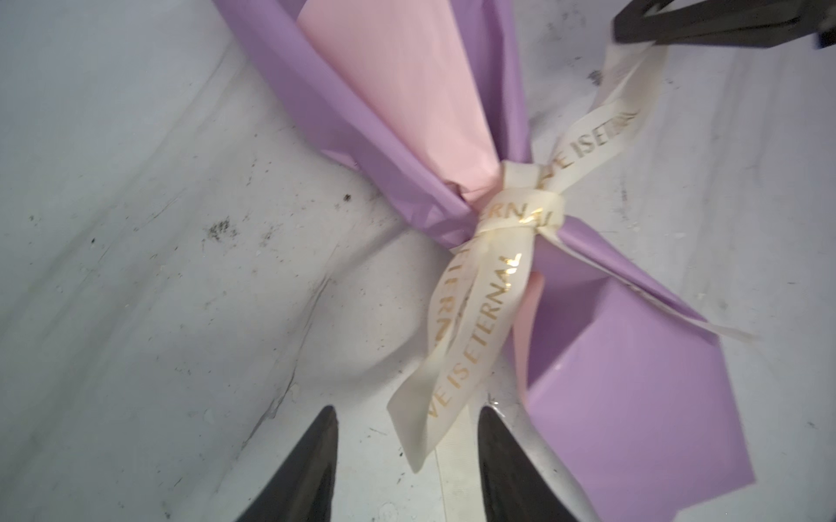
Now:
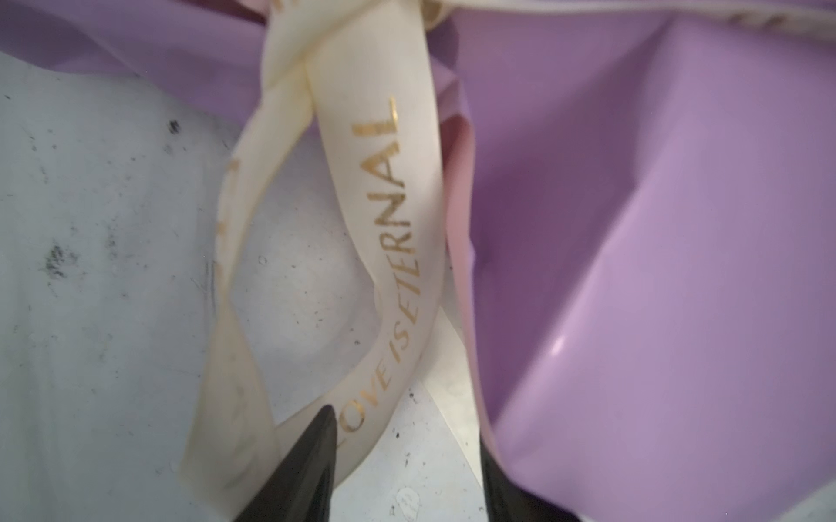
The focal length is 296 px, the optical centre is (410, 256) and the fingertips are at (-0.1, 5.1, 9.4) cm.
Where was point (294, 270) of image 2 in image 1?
[380, 307]
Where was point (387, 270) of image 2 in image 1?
[472, 326]
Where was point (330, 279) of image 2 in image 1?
[400, 323]
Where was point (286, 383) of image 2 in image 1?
[338, 381]
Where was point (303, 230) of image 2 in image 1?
[396, 287]
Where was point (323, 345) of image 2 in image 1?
[375, 364]
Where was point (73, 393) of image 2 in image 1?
[163, 321]
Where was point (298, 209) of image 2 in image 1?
[398, 273]
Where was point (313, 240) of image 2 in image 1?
[400, 295]
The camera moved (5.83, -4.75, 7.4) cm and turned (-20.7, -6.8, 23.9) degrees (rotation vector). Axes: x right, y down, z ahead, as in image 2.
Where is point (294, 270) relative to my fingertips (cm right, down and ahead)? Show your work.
Match in image 1: (380, 307)
Lens distortion: small
Corrected for the turn = (380, 307) rotated by (20.7, 6.8, -23.9) degrees = (416, 202)
Disparity in x = 416 - 294 = 122 px
Pixels from centre = 416 - 410 = 6 px
Depth = (focal length * move right - pixels from centre * move ahead) / disparity = (296 * 5.83 - 6 * 7.4) / 122 = (1725.68 - 44.4) / 122 = 1681.28 / 122 = 13.8 cm
Right of the camera = (x - centre x) * depth / focal length = (294 - 410) * 13.8 / 296 = -5.4 cm
Down from the camera = (y - centre y) * depth / focal length = (270 - 256) * 13.8 / 296 = 0.7 cm
Offset = (right, down, depth) - fingertips = (-5.4, 0.7, 13.8) - (-0.1, 5.1, 9.4) = (-5.3, -4.4, 4.4) cm
Between the fingers? no
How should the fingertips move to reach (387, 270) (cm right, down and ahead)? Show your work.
Match in image 1: (472, 326)
Lens distortion: small
Corrected for the turn = (472, 326) rotated by (20.7, 6.8, -23.9) degrees = (510, 181)
Disparity in x = 510 - 387 = 123 px
Pixels from centre = 510 - 410 = 100 px
Depth = (focal length * move right - pixels from centre * move ahead) / disparity = (296 * 5.83 - 100 * 7.4) / 123 = (1725.68 - 740) / 123 = 985.68 / 123 = 8.0 cm
Right of the camera = (x - centre x) * depth / focal length = (387 - 410) * 8.0 / 296 = -0.6 cm
Down from the camera = (y - centre y) * depth / focal length = (270 - 256) * 8.0 / 296 = 0.4 cm
Offset = (right, down, depth) - fingertips = (-0.6, 0.4, 8.0) - (-0.1, 5.1, 9.4) = (-0.5, -4.7, -1.4) cm
Between the fingers? no
